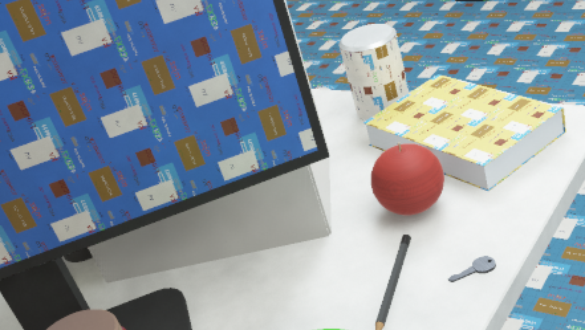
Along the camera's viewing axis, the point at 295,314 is 0.771 metres out.
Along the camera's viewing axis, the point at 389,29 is 1.011 metres out.
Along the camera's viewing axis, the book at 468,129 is 0.907 metres out.
